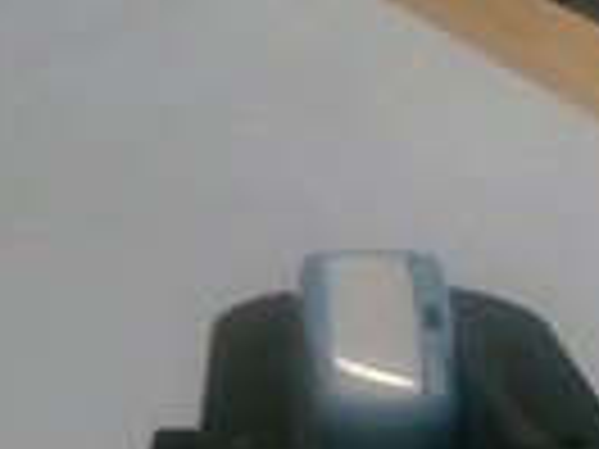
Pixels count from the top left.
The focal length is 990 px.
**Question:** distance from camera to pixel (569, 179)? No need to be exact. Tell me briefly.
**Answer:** Looking through the camera, pixel (569, 179) is about 35 centimeters away.

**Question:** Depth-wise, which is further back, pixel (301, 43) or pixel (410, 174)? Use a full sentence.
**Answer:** Between pixel (301, 43) and pixel (410, 174), the object deeper in the scene is pixel (301, 43).

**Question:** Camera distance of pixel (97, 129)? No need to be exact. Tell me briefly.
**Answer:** The camera is separated from pixel (97, 129) by 36 centimeters.

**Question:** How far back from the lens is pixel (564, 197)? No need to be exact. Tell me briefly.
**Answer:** Pixel (564, 197) lies at roughly 34 centimeters from the camera.

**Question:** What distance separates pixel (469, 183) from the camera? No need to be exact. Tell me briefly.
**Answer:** The z-distance from the camera to pixel (469, 183) is 34 centimeters.

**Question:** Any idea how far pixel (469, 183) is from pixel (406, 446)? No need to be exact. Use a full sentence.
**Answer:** Pixel (406, 446) lies at a distance from pixel (469, 183) of about 26 centimeters.

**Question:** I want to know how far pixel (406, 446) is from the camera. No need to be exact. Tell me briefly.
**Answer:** The camera's distance to pixel (406, 446) comes out to 9 centimeters.

